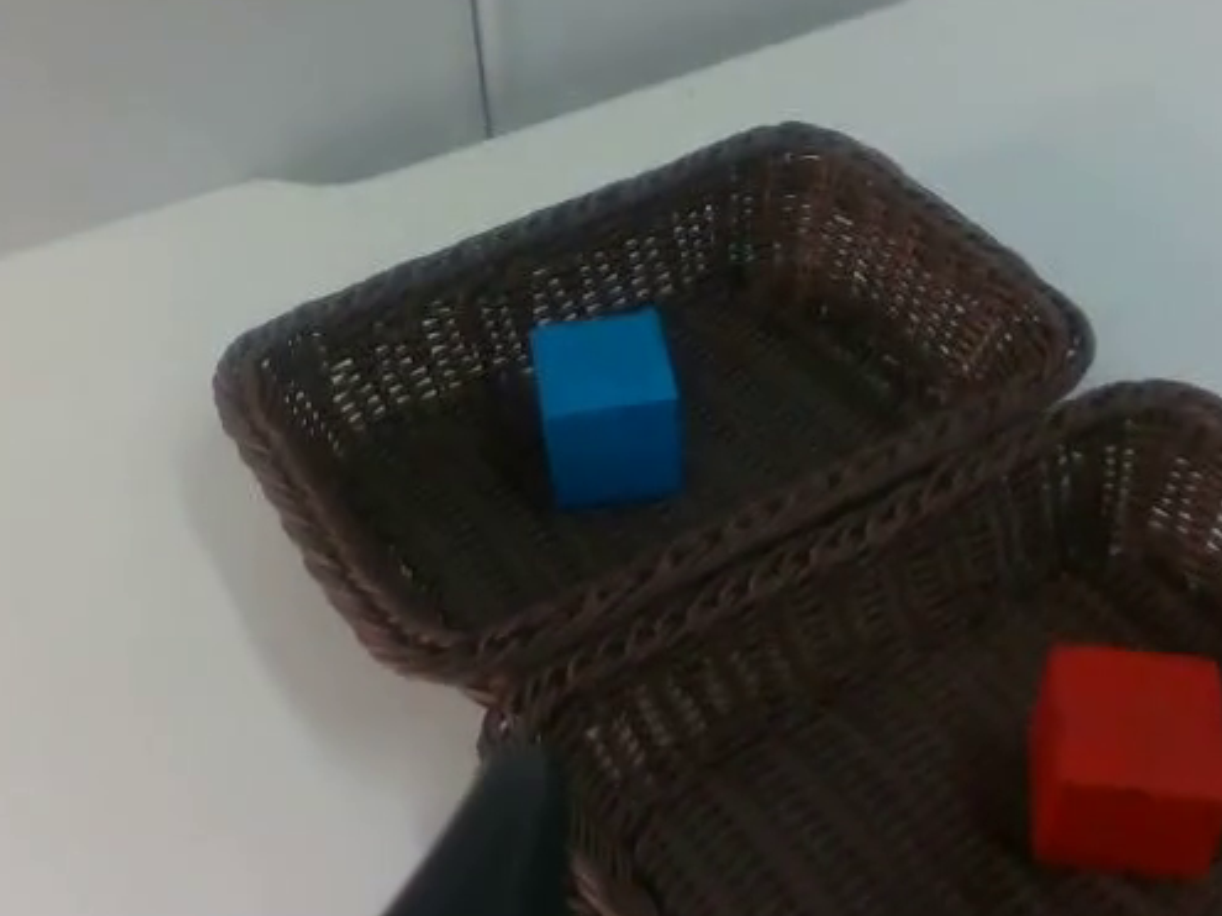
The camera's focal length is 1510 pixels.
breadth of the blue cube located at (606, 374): 2.0 inches
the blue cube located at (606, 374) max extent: 2.8 inches
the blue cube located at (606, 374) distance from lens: 21.7 inches
